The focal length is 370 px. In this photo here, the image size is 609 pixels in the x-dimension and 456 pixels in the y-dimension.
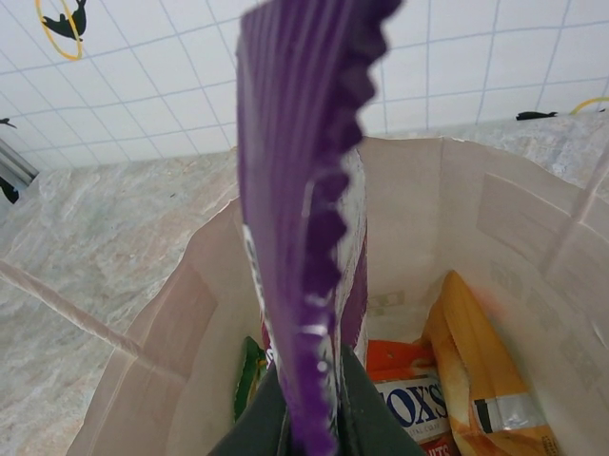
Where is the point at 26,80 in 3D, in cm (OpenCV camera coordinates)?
(-46.3, -24.4, 60.4)

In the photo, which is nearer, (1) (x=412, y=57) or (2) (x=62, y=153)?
(1) (x=412, y=57)

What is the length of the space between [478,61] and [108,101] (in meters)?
0.568

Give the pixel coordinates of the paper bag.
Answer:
(475, 218)

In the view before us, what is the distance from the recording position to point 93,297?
50.9 centimetres

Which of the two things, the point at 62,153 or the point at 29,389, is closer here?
the point at 29,389

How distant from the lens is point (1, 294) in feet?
1.855

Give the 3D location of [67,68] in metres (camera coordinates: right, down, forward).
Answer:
(-0.377, -0.250, 0.575)

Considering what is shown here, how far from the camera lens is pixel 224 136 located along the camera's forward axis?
640 millimetres

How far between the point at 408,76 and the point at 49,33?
0.515 metres

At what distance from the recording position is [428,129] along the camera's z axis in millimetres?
553

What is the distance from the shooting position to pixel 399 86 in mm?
516

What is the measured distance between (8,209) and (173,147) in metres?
0.404

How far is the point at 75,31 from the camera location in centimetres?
52.2

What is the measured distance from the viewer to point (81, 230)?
1.996 feet

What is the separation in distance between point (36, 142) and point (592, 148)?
0.923 m

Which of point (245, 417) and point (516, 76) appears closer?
point (245, 417)

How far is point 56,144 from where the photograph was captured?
0.721 m
